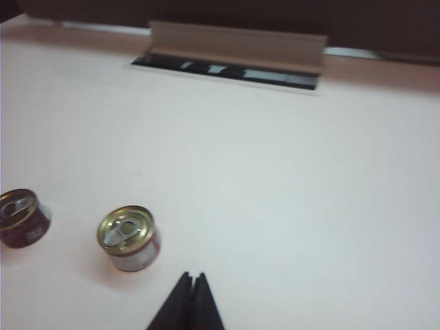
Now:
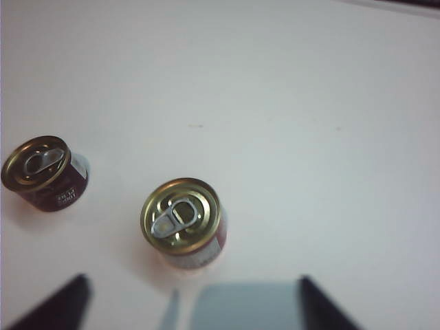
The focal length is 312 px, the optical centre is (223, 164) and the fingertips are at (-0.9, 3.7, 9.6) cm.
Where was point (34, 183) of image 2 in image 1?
[10, 223]
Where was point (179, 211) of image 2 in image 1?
[125, 227]
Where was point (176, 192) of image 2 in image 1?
[123, 215]
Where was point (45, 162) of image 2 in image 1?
[18, 207]
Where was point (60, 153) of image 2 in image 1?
[31, 200]
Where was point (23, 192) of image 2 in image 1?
[1, 229]
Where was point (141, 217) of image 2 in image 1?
[97, 233]
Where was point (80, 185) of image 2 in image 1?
[45, 224]
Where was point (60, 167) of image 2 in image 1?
[31, 210]
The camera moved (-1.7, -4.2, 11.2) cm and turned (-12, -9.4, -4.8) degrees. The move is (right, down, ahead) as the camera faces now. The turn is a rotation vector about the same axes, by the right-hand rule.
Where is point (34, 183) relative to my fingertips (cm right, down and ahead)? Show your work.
In image 1: (10, 223)
Lens distortion: small
Corrected for the turn = (10, 223) rotated by (12, 9.4, 4.8) degrees = (79, 140)
Parallax in x = 79 − 34 = 45 px
Pixels from centre = 79 − 223 = -144 px
Depth = (focal length × move right − pixels from centre × move ahead) ÷ parallax = (312 × (-1.7) − (-144) × 11.2) ÷ 45 = (-530.4 − (-1612.8)) ÷ 45 = 1082.4 ÷ 45 = 24.1 cm
Right of the camera = (x − centre x) × depth ÷ focal length = (34 − 223) × 24.1 ÷ 312 = -14.6 cm
Down from the camera = (y − centre y) × depth ÷ focal length = (183 − 164) × 24.1 ÷ 312 = 1.5 cm
From the fingertips = (right, down, depth) − fingertips = (-14.6, 1.5, 24.1) − (-0.9, 3.7, 9.6) = (-13.7, -2.2, 14.5) cm
Between the fingers? no
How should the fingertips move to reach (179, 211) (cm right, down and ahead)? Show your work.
In image 1: (125, 227)
Lens distortion: small
Corrected for the turn = (125, 227) rotated by (12, 9.4, 4.8) degrees = (178, 154)
Parallax in y = 154 − 211 = -57 px
Pixels from centre = 154 − 164 = -10 px
Depth = (focal length × move down − pixels from centre × move ahead) ÷ parallax = (312 × (-4.2) − (-10) × 11.2) ÷ (-57) = (-1310.4 − (-112)) ÷ (-57) = -1198.4 ÷ (-57) = 21.0 cm
Right of the camera = (x − centre x) × depth ÷ focal length = (179 − 223) × 21.0 ÷ 312 = -3.0 cm
Down from the camera = (y − centre y) × depth ÷ focal length = (211 − 164) × 21.0 ÷ 312 = 3.2 cm
From the fingertips = (right, down, depth) − fingertips = (-3.0, 3.2, 21.0) − (-0.9, 3.7, 9.6) = (-2.1, -0.5, 11.4) cm
Between the fingers? no
